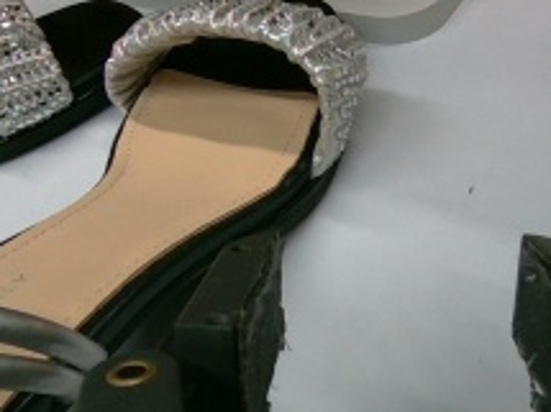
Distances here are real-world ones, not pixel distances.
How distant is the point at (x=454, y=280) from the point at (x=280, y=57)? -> About 10.1 centimeters.
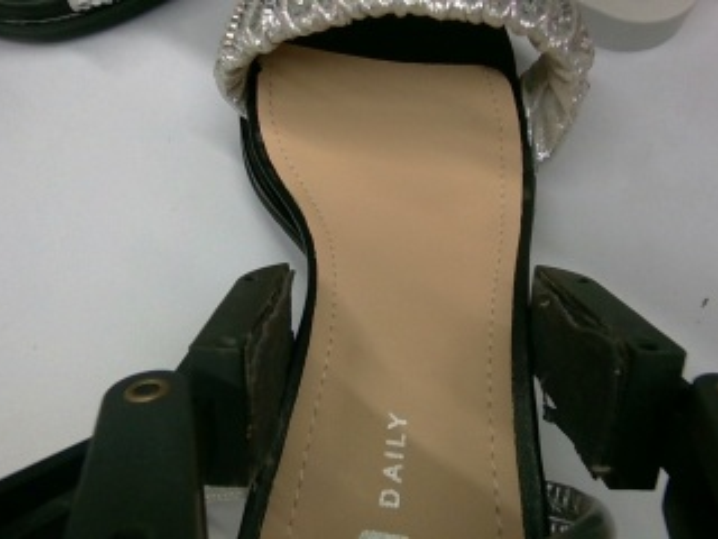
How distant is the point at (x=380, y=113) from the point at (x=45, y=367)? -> About 11.6 centimeters.
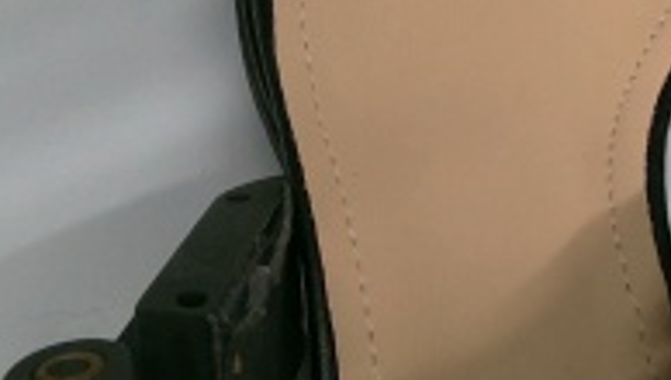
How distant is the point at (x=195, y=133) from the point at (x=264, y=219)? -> About 4.3 centimeters.
